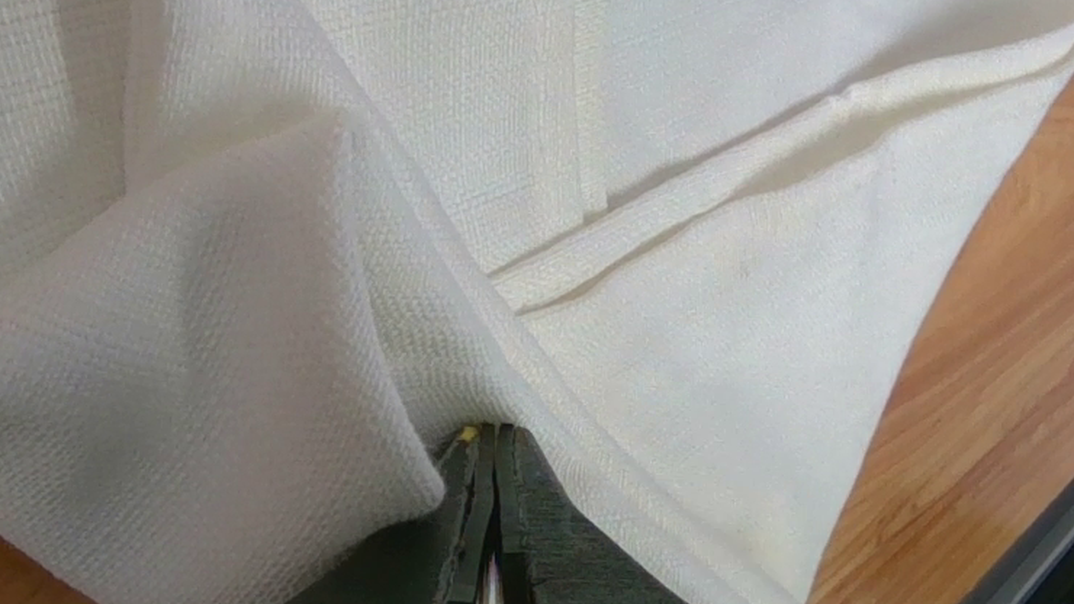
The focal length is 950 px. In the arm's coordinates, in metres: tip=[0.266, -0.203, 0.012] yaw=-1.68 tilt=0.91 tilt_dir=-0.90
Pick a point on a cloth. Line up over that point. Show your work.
Cloth: at (427, 118)
Spot straight below the gripper: (455, 437)
Gap right in the picture ≈ -0.008 m
Gap up in the picture ≈ 0.051 m
Picture right, in the arm's axes = (cos(yaw), sin(yaw)) = (cos(-1.68), sin(-1.68)) = (-0.109, -0.994)
Picture up, in the arm's axes = (-sin(yaw), cos(yaw)) = (0.994, -0.109)
Move = gap right * picture right + gap up * picture up = -0.008 * (-0.109, -0.994) + 0.051 * (0.994, -0.109) = (0.052, 0.002) m
Target = tip + move = (0.266, -0.203) + (0.052, 0.002) = (0.318, -0.201) m
Length of the move = sqrt(0.052^2 + 0.002^2) = 0.052 m
Lined up before moving (within 0.02 m)? 0.052 >= 0.02, so no
